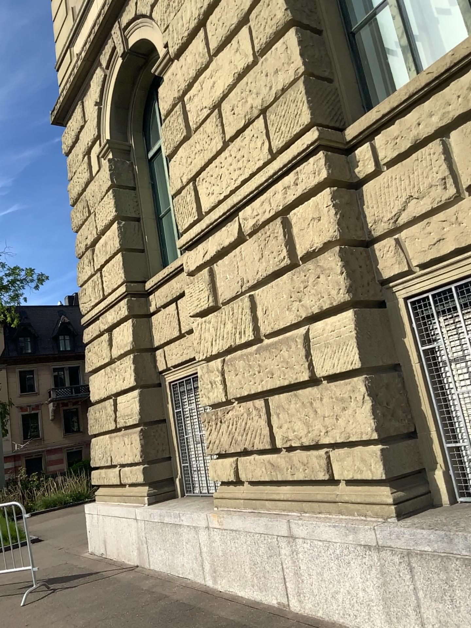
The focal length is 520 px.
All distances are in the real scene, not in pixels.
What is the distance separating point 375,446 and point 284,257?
1750 mm

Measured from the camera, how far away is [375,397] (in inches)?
152

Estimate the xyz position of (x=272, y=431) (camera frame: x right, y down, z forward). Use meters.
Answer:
(0.34, 1.10, 4.63)

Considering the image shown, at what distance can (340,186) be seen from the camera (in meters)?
4.29

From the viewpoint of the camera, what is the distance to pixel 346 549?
377 cm

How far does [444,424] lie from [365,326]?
908mm

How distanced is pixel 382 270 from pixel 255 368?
1479 millimetres

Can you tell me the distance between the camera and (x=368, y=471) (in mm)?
3793

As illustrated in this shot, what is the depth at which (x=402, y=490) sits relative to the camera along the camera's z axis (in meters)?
3.65

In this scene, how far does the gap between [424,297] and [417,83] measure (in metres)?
1.56

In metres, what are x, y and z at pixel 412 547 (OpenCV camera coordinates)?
(1.14, 1.54, 3.36)

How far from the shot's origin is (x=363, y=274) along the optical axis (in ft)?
13.3

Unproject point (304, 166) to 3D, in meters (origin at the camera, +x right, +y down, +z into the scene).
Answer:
(0.61, -1.22, 4.54)

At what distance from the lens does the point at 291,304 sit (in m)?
4.47

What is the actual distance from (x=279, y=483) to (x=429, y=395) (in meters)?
1.52

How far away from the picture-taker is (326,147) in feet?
14.3

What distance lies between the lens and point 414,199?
12.6ft
